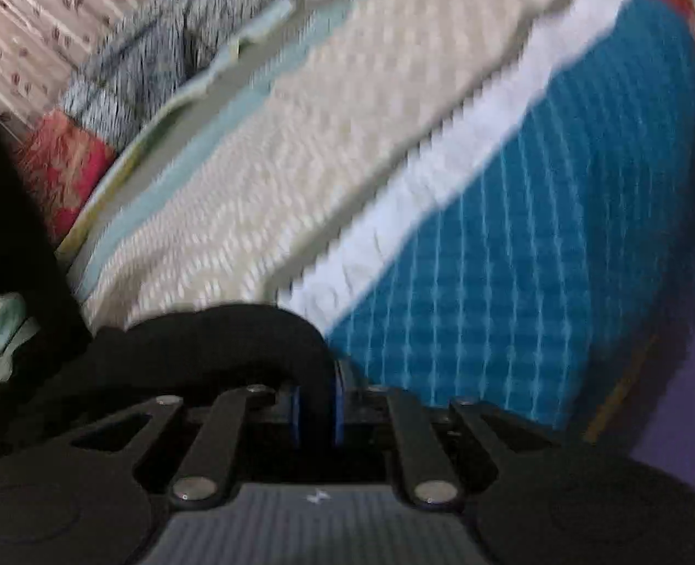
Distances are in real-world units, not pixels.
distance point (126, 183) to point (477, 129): 20.7 inches
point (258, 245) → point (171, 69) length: 19.1 inches
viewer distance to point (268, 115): 16.9 inches
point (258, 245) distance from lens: 11.7 inches
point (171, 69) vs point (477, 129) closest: Point (477, 129)
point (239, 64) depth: 22.9 inches
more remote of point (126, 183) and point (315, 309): Point (126, 183)
